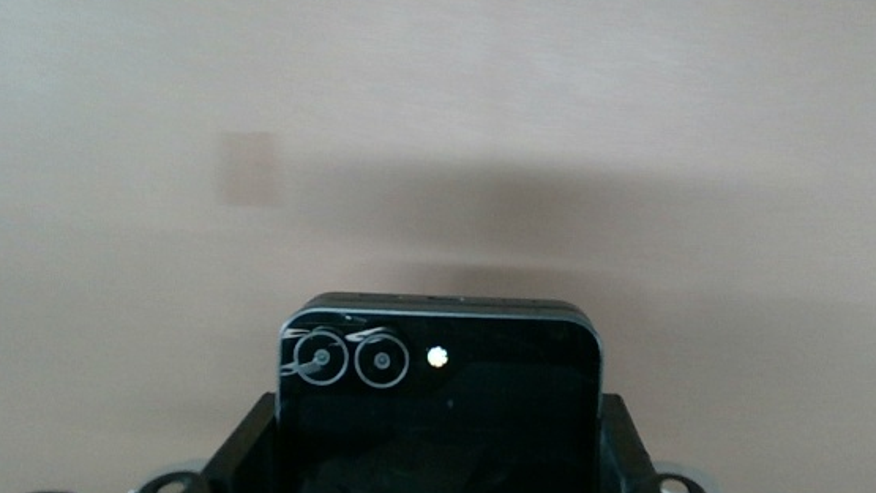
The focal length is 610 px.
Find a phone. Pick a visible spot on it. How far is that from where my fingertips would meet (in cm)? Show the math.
Where the fingertips would meet: at (441, 417), depth ≈ 16.4 cm
Phone: at (438, 416), depth ≈ 13.2 cm
Forward = object depth - fingertip depth = 13.2 - 16.4 = -3.2 cm
Right of the fingertips ≈ 0.1 cm
Down from the fingertips ≈ -1.2 cm
Total distance = √(forward² + right² + down²) = √((-3.2)² + 0.1² + (-1.2)²) = 3.4 cm
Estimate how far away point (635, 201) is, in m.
0.234
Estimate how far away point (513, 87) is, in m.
0.232
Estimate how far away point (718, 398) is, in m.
0.240
